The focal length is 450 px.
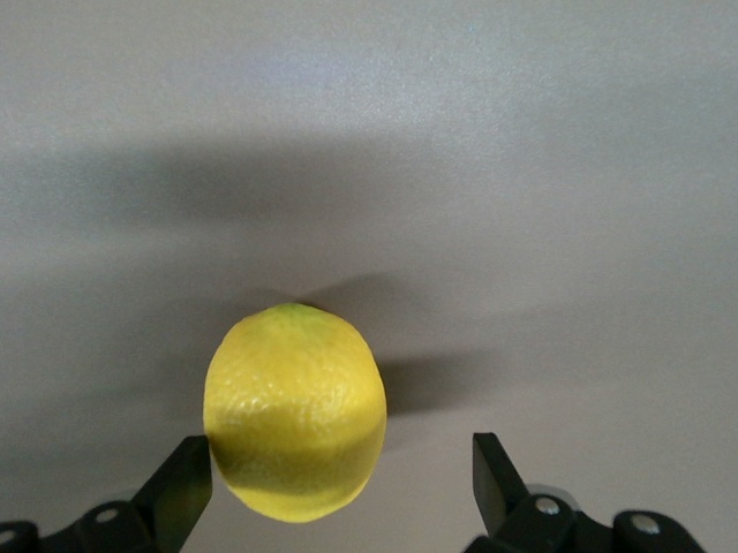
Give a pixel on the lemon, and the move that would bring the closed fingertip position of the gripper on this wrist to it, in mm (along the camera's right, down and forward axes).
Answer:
(295, 409), offset (-11, -22, -35)

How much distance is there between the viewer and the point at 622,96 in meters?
0.164

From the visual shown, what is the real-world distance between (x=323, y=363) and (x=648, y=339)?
0.147 meters

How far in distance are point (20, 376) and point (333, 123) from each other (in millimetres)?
162

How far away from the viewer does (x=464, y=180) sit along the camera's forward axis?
169 millimetres

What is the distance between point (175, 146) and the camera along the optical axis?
0.159 meters

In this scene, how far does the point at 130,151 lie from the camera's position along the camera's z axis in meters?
0.159

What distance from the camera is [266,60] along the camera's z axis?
0.153 m

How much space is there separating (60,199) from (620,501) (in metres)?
0.280

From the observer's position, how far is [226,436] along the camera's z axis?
0.135 meters

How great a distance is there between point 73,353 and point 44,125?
88 millimetres

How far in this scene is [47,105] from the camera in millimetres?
153

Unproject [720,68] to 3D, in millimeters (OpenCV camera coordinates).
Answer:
(128, -77, 163)

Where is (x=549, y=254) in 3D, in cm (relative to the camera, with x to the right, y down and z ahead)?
(7.1, -1.0, 17.9)

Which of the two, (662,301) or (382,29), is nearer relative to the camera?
(382,29)

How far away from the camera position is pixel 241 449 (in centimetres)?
13.3

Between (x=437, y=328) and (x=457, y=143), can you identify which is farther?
(x=437, y=328)
